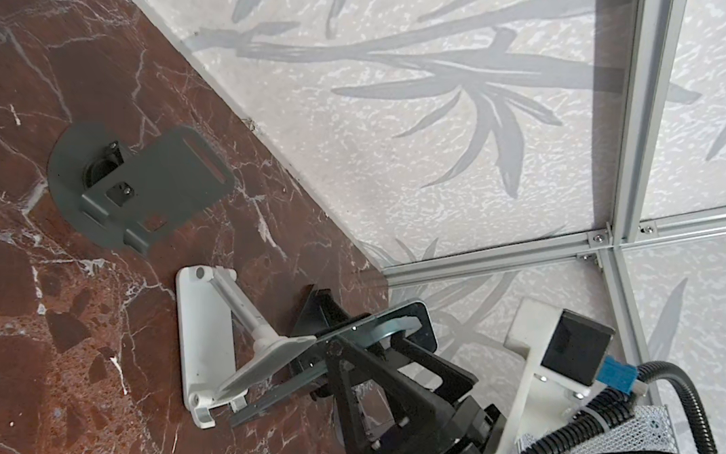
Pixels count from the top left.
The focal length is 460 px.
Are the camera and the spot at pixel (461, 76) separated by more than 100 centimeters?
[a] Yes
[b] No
[b]

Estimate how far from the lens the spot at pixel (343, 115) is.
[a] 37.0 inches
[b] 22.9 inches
[b]

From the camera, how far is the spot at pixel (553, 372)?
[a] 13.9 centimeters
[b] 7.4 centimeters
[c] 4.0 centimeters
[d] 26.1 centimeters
[d]

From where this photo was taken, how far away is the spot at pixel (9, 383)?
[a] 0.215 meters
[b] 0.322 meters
[a]

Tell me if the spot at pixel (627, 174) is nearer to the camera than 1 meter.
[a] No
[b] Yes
[b]

